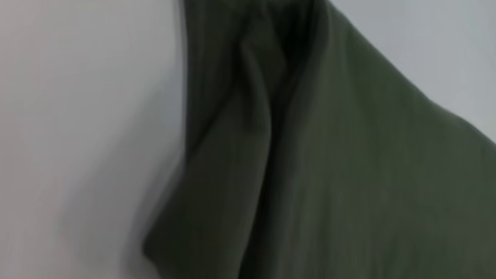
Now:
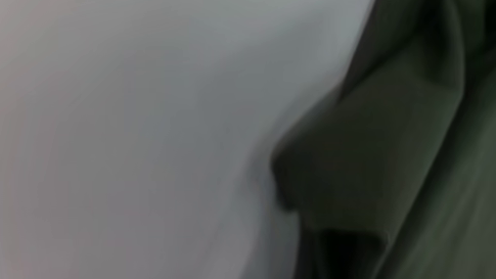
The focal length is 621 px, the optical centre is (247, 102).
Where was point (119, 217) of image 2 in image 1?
out of view
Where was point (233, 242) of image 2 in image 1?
out of view
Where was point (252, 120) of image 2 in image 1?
[110, 227]
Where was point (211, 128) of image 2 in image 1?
[76, 252]
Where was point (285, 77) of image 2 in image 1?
[127, 180]
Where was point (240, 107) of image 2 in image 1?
[96, 224]
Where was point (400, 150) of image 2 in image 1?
[229, 199]
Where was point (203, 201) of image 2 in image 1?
out of view
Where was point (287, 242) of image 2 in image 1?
out of view
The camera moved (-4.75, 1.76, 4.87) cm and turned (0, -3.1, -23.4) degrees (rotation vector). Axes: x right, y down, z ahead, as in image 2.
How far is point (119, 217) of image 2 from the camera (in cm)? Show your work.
In image 1: out of view, so can't triangulate
Depth by eye: about 12.7 cm
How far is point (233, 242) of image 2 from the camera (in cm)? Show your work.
In image 1: out of view, so can't triangulate
Depth by eye: about 15.7 cm
